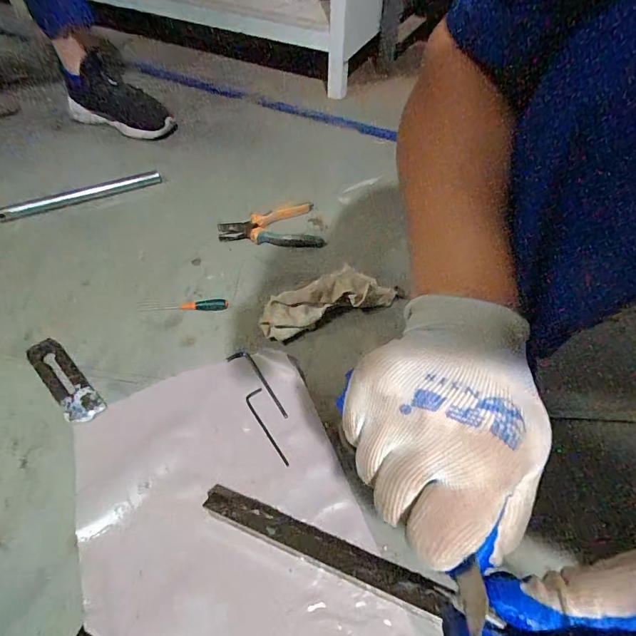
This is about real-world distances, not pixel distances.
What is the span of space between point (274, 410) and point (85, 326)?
1.089ft

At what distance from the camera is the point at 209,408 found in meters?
0.54

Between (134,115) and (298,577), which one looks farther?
(134,115)

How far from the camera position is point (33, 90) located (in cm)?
93.9

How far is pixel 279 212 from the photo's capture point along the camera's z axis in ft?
2.48

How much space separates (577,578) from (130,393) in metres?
0.53

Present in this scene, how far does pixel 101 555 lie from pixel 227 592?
0.14 metres

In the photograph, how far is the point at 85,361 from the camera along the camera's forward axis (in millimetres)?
583

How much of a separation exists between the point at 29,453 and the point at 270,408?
0.30 m

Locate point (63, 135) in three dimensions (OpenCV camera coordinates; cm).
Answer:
(-64.6, -46.4, 102.8)

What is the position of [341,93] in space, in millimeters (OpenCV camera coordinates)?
(65, -614, 1110)

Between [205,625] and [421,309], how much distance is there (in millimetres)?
396

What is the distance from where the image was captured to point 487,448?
0.552 ft

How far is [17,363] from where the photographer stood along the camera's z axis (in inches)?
22.81

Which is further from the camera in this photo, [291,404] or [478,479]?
[291,404]

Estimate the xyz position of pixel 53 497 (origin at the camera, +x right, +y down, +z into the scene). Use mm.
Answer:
(-309, 209, 472)

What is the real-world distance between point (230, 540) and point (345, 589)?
0.13 meters

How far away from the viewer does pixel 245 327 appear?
2.069ft

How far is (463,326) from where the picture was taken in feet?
0.72

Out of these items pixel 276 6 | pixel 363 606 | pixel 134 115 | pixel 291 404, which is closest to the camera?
pixel 363 606

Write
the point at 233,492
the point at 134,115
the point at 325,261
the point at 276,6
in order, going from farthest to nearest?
the point at 134,115, the point at 276,6, the point at 325,261, the point at 233,492

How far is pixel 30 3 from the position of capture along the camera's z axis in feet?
2.70

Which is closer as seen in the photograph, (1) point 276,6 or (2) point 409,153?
(2) point 409,153
